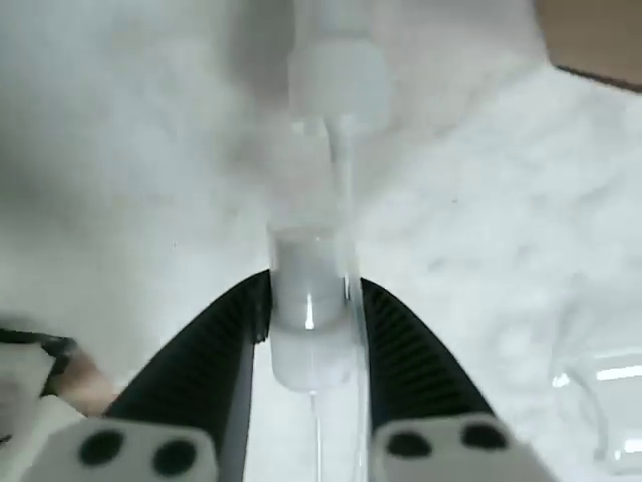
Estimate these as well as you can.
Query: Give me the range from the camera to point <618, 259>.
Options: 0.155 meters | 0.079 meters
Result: 0.155 meters
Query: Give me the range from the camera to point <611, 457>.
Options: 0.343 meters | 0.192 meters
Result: 0.192 meters
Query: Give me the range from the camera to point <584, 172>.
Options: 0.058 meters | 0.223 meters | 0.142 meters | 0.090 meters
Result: 0.142 meters
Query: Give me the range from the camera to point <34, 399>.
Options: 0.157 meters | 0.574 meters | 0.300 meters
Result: 0.157 meters
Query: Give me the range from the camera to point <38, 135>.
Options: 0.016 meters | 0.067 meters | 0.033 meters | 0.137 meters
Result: 0.137 meters
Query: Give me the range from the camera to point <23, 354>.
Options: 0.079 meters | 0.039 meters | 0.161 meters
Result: 0.161 meters
